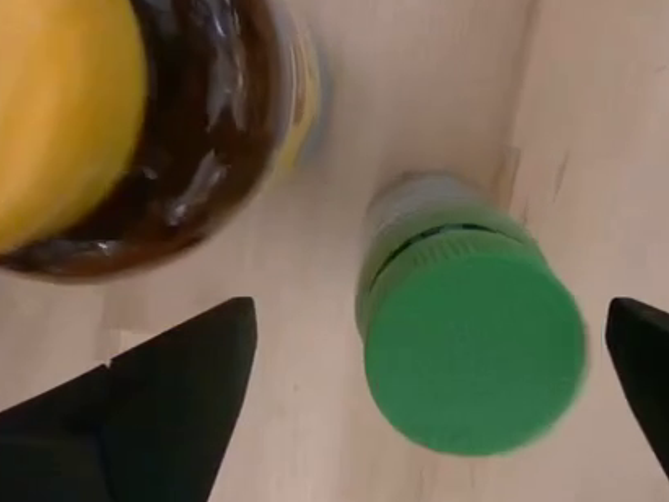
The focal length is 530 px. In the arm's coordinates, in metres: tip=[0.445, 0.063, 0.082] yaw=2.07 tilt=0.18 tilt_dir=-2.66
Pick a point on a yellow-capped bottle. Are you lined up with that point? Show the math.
Yellow-capped bottle: at (26, 93)
Going straight down, the gripper lands at: (439, 314)
Gap right in the image ≈ -0.044 m
Gap up in the image ≈ 0.040 m
Image right, in the arm's axes = (cos(yaw), sin(yaw)) = (cos(2.07), sin(2.07)) = (-0.479, 0.878)
Image up, in the arm's axes = (-sin(yaw), cos(yaw)) = (-0.878, -0.479)
Move = gap right × image right + gap up × image up = -0.044 × (-0.479, 0.878) + 0.040 × (-0.878, -0.479) = (-0.014, -0.058) m
Goal = tip + move = (0.445, 0.063) + (-0.014, -0.058) = (0.431, 0.005) m
Distance to move = √((-0.014)² + (-0.058)²) = 0.060 m
Lined up (within 0.02 m)? 0.060 ≥ 0.02, so no
